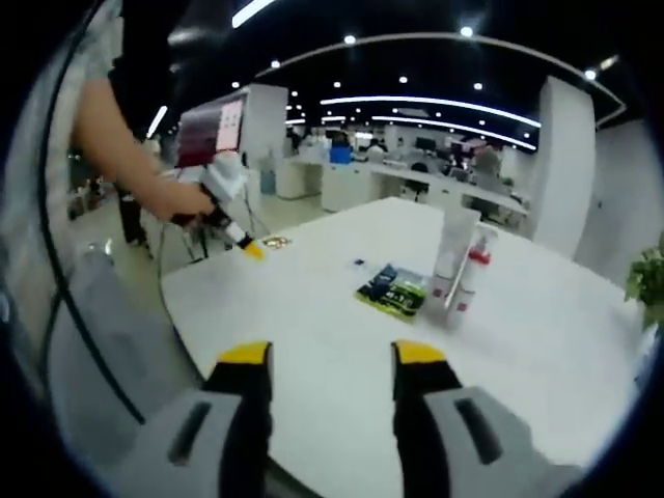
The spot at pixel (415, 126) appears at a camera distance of 5.01 metres.
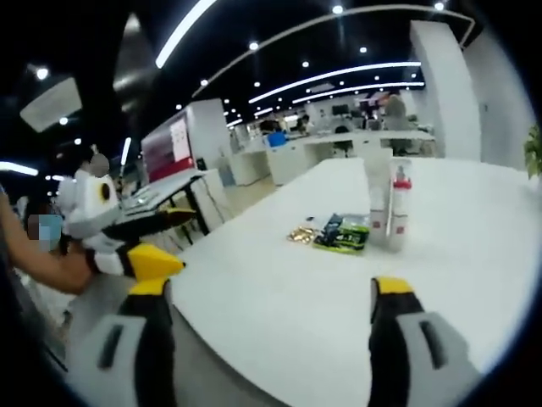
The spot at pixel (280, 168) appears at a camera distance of 3.12 metres.
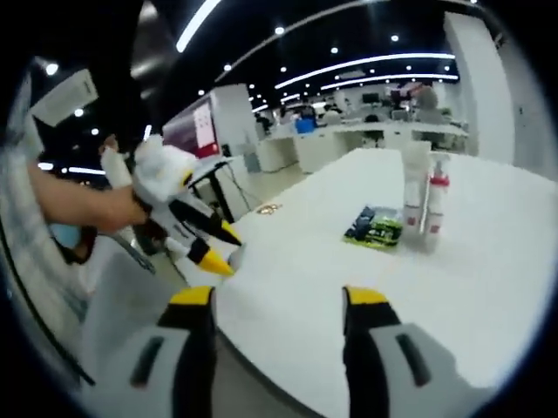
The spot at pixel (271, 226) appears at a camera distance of 0.48 metres.
